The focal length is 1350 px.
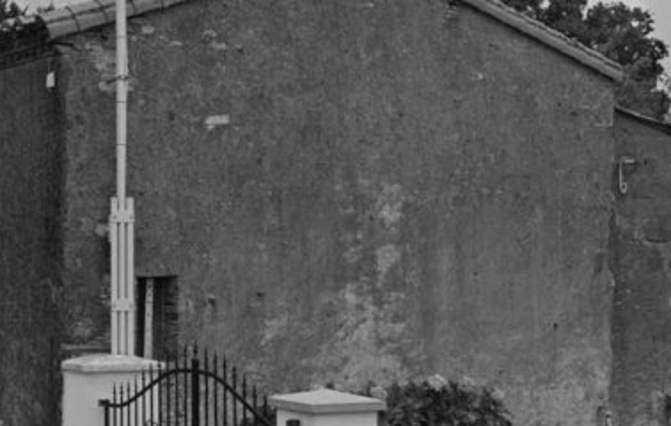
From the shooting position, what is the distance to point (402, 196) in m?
12.1

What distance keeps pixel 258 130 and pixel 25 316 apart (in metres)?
2.39

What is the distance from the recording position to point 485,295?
41.4ft

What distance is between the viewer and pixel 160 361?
10792 millimetres

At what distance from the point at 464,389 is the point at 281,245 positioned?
7.40ft

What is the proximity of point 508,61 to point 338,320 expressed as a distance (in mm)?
3075

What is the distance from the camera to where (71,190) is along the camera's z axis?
1007 centimetres

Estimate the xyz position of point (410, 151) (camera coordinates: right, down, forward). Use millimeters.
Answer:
(677, -549, 12091)

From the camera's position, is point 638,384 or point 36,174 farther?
point 638,384

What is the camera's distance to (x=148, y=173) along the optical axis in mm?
10487

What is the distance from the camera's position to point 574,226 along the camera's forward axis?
43.6 feet

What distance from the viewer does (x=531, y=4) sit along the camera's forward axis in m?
44.4

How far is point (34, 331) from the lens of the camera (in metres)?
10.6

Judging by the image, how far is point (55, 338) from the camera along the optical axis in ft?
33.5

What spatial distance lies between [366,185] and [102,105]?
265 cm

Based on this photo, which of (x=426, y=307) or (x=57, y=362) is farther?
(x=426, y=307)

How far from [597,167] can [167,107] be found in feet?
16.0

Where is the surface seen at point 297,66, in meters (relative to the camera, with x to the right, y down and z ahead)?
(-0.32, -1.23, 11.34)

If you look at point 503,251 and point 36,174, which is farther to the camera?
point 503,251

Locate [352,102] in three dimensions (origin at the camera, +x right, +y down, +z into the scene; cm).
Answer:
(15, -96, 1167)

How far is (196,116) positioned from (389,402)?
2778 mm
